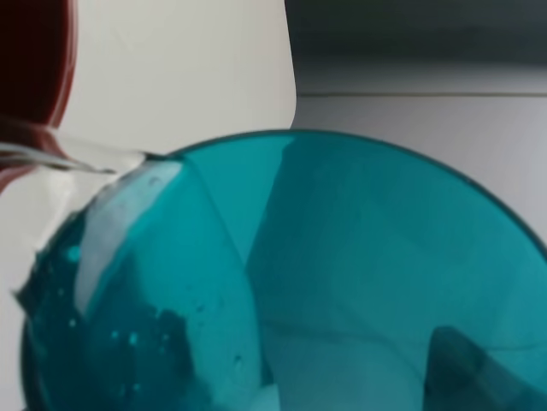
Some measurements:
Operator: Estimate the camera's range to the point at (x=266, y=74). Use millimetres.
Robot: 481 mm
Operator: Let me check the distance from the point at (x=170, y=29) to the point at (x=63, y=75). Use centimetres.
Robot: 22.7 cm
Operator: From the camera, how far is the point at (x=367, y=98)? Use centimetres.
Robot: 73.5 cm
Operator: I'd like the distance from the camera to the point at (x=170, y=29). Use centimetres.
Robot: 31.0 cm
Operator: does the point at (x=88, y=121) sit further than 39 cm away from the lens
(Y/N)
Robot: N
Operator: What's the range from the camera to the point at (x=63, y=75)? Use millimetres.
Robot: 99 mm
